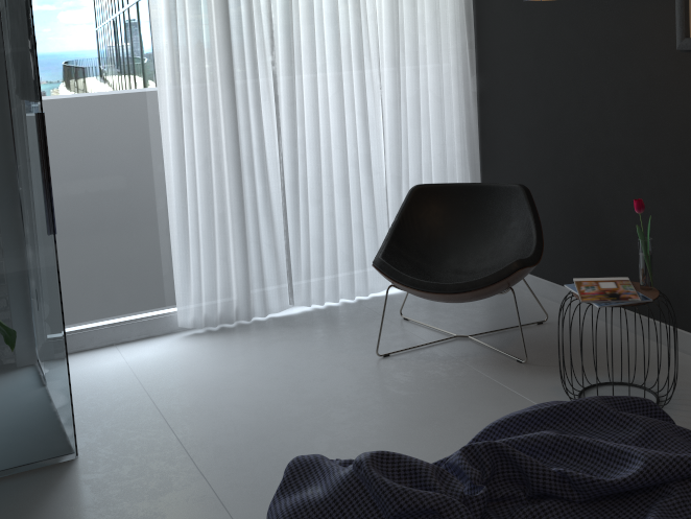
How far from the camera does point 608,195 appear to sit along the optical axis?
14.3 ft

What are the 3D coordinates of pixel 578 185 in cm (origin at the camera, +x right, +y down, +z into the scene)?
(117, -37, 456)

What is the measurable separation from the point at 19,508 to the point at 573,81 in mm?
3025

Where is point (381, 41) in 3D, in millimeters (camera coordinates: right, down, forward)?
(195, -1186, 4930)

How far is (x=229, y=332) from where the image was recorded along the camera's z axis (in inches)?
189

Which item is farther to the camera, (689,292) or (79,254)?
(79,254)

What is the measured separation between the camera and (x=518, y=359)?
163 inches

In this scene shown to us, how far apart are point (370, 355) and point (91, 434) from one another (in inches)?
50.3

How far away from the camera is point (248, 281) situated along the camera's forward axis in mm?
4879

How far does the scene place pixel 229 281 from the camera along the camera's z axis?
4.84m

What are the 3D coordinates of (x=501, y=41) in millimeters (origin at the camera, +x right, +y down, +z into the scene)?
(858, -1194, 4942)

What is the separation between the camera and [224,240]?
4.80 meters

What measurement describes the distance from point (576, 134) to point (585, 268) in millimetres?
682

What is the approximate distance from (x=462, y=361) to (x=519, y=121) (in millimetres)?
1467

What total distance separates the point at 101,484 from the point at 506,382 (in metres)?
1.64

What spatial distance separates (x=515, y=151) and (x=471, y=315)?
0.95 metres

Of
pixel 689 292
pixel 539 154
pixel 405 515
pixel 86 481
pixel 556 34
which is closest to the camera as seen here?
pixel 405 515

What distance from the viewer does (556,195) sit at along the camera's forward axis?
4739 millimetres

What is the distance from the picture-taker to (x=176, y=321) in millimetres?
4863

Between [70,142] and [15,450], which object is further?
[70,142]

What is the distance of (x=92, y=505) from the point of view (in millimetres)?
3195

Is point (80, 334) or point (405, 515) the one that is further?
point (80, 334)

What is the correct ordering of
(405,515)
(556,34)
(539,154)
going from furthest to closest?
1. (539,154)
2. (556,34)
3. (405,515)
